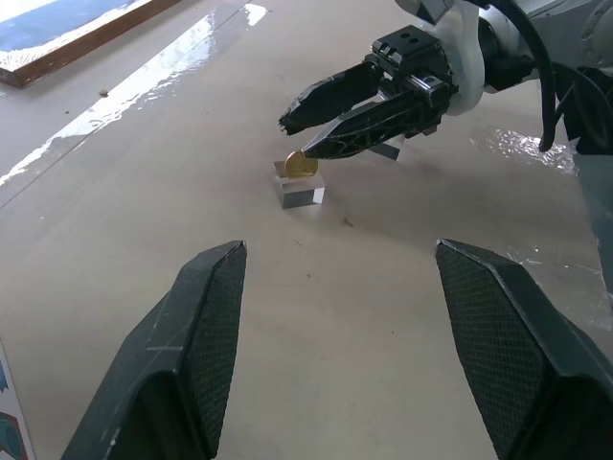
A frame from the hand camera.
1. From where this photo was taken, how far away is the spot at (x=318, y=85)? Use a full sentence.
The distance between the lens and the spot at (x=318, y=85) is 25.1 cm.
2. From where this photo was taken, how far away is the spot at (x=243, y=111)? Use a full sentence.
The distance between the lens and the spot at (x=243, y=111) is 31.7 cm.
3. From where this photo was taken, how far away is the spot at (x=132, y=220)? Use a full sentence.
The distance between the lens and the spot at (x=132, y=220) is 23.2 cm.
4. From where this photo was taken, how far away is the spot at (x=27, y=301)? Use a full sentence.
The distance between the lens and the spot at (x=27, y=301) is 18.7 cm.
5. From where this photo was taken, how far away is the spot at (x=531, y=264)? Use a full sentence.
The distance between the lens and the spot at (x=531, y=264) is 24.4 cm.
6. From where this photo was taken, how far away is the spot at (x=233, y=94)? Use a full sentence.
The distance between the lens and the spot at (x=233, y=94) is 33.1 cm.
